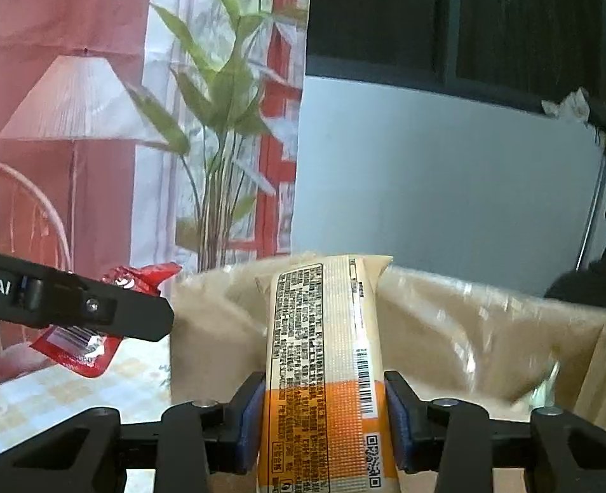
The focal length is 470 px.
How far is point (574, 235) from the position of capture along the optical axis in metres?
1.50

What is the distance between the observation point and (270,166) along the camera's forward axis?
3.062 ft

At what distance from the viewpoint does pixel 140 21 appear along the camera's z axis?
63.4 cm

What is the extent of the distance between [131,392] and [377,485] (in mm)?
539

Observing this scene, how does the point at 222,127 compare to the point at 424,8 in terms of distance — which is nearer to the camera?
the point at 222,127

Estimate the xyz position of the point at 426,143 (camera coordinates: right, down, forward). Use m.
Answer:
(0.359, -0.304, 1.337)

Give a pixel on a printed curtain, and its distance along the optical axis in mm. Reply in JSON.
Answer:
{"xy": [9, 35], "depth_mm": 484}

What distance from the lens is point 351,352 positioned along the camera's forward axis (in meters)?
0.13

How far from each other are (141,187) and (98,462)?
2.288ft

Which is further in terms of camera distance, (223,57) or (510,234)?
(510,234)

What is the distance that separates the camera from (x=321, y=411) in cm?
11.7

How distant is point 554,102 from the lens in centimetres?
150.5

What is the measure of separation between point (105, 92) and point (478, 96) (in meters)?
1.20

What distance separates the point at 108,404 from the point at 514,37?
65.32 inches

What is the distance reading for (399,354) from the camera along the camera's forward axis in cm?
41.0

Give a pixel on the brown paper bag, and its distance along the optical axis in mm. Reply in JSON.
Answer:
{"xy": [487, 329], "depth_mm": 374}

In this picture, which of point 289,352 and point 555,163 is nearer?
point 289,352

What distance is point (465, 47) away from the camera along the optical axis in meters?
1.44

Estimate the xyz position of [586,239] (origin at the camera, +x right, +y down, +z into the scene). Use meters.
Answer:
(1.021, -0.034, 1.495)
